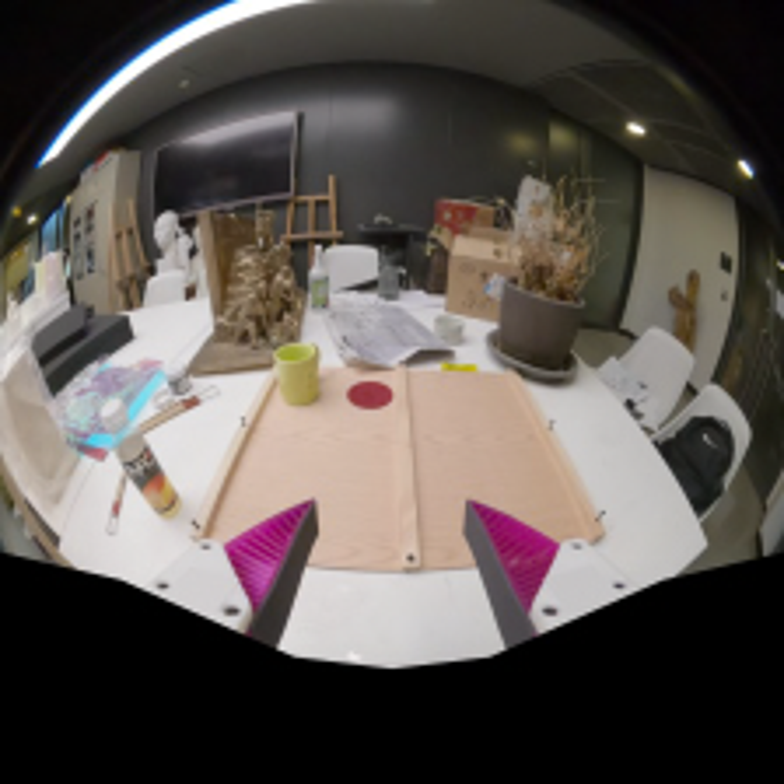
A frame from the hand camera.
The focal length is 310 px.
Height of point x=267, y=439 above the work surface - 0.0cm.
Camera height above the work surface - 35.2cm.
